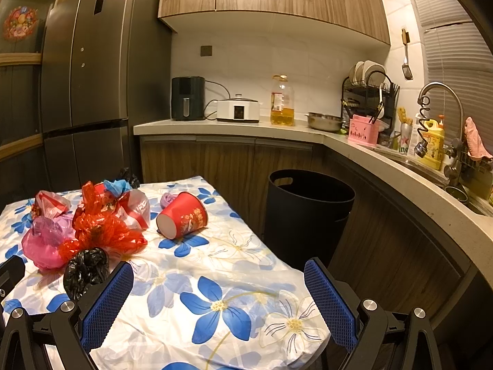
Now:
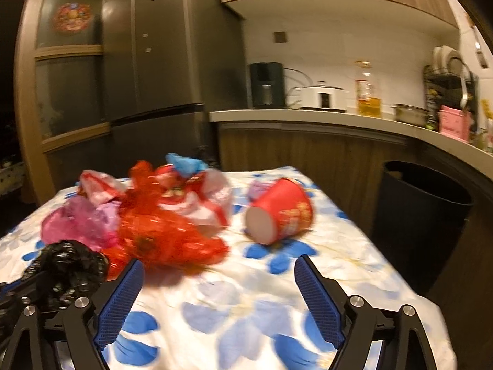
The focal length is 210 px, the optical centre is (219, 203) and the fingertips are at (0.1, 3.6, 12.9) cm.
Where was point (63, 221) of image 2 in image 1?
[34, 238]
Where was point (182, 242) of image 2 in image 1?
[119, 238]
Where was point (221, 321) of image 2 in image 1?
[148, 288]
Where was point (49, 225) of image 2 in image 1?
[27, 242]
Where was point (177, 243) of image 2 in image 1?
[115, 239]
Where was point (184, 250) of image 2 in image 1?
[121, 243]
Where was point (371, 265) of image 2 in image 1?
[251, 249]
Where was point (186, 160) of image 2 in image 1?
[116, 184]
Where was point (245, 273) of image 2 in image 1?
[159, 258]
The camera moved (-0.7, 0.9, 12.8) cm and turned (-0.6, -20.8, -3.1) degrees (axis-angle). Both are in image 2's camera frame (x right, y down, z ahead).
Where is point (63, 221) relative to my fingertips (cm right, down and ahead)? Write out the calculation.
Match in image 1: (34, 238)
Lens distortion: too large to triangulate
Depth by eye ≈ 18.2 cm
Right of the camera ≈ -17.1 cm
Down from the camera ≈ 1.9 cm
Offset = (right, down, depth) - fingertips = (-17.1, 1.9, 18.2) - (0.1, 3.6, 12.9) = (-17.2, -1.7, 5.3) cm
Would closing now pinch that exact spot? no
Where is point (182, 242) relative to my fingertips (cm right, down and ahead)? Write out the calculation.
Match in image 1: (119, 238)
Lens distortion: too large to triangulate
Depth by eye ≈ 20.7 cm
Right of the camera = (x - centre x) * depth / focal length = (182 - 219) * 20.7 / 210 = -3.6 cm
Down from the camera = (y - centre y) * depth / focal length = (242 - 203) * 20.7 / 210 = 3.8 cm
Offset = (right, down, depth) - fingertips = (-3.6, 3.8, 20.7) - (0.1, 3.6, 12.9) = (-3.7, 0.2, 7.8) cm
Would closing now pinch that exact spot? no
